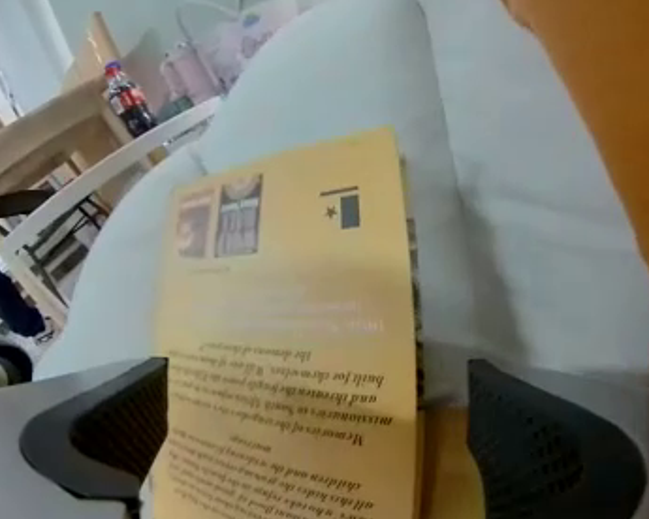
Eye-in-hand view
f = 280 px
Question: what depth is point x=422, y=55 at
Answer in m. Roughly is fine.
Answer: Point x=422, y=55 has a depth from the camera of 0.16m.

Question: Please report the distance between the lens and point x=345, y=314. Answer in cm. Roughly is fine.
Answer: In camera coordinates, point x=345, y=314 has a depth of 12cm.

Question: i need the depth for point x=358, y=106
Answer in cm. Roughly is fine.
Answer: Point x=358, y=106 lies at roughly 16cm from the camera.

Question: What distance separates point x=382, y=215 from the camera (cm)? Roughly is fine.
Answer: Point x=382, y=215 has a depth from the camera of 12cm.

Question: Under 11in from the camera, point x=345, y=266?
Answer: Yes.

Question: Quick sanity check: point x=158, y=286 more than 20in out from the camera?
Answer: No.

